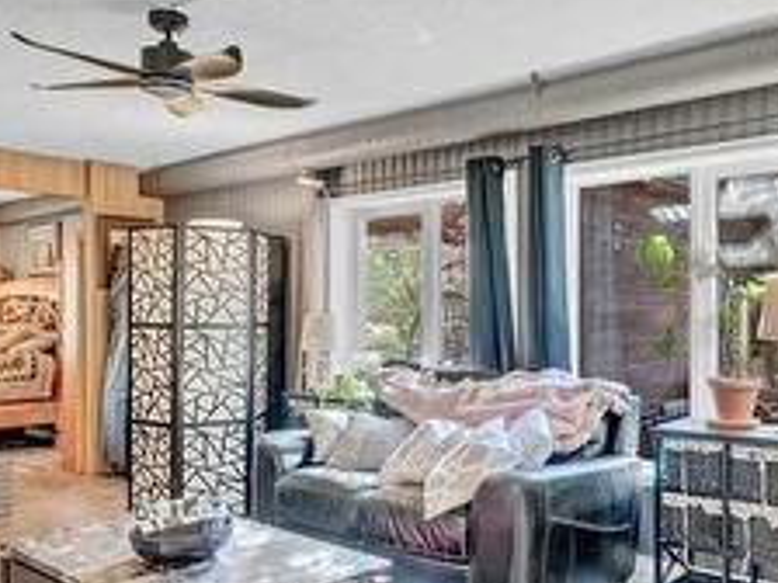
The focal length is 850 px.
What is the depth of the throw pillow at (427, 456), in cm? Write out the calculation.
Edge pixels: (449, 419), (389, 486)
Actual size ≈ 38.0 cm
Size in the image = √((449 − 389)² + (486 − 419)²) = 90 px
Depth = focal length × actual size ÷ size in the image = 850 × 38.0 ÷ 90 = 358.9 cm
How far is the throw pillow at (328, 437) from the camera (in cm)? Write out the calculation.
Edge pixels: (324, 407), (324, 463)
Actual size ≈ 27.7 cm
Size in the image = 463 − 407 = 56 px
Depth = focal length × actual size ÷ size in the image = 850 × 27.7 ÷ 56 = 420.4 cm
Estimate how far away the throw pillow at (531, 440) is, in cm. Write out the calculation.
Edge pixels: (532, 408), (532, 471)
Actual size ≈ 25.9 cm
Size in the image = 471 − 408 = 63 px
Depth = focal length × actual size ÷ size in the image = 850 × 25.9 ÷ 63 = 349.4 cm
